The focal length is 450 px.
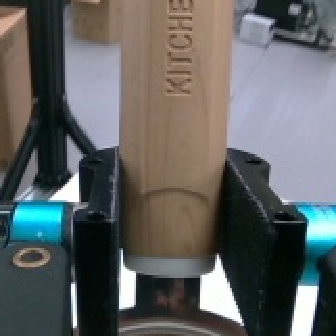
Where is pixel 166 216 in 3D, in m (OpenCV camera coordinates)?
(-0.001, 0.010, 0.095)

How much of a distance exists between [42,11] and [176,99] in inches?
50.65

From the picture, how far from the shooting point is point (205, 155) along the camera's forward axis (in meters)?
0.095

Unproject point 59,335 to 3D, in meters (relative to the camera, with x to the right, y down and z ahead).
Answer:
(-0.013, 0.019, 0.052)

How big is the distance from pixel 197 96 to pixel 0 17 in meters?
1.558

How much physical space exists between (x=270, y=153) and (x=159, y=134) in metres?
1.881

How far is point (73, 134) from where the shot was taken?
143.5cm

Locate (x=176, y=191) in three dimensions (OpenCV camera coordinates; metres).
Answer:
(0.001, 0.005, 0.095)

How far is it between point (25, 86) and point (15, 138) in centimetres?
19.0

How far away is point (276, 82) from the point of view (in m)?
2.539

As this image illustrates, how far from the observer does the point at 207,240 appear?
9.7 centimetres

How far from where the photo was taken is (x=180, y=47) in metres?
0.091

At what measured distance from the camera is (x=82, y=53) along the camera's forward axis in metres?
2.599

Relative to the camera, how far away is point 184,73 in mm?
92

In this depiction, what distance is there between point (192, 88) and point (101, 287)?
0.043 m

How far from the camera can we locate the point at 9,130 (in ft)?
4.884

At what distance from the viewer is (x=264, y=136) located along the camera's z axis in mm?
2028
